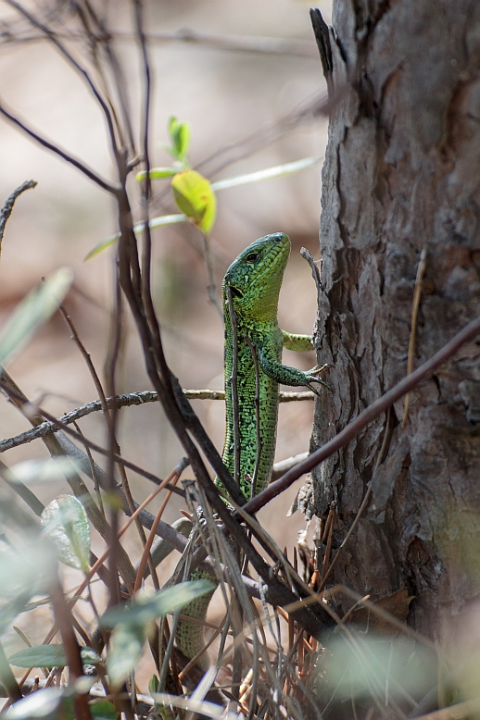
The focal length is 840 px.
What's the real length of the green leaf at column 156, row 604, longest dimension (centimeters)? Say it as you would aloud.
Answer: Three centimetres
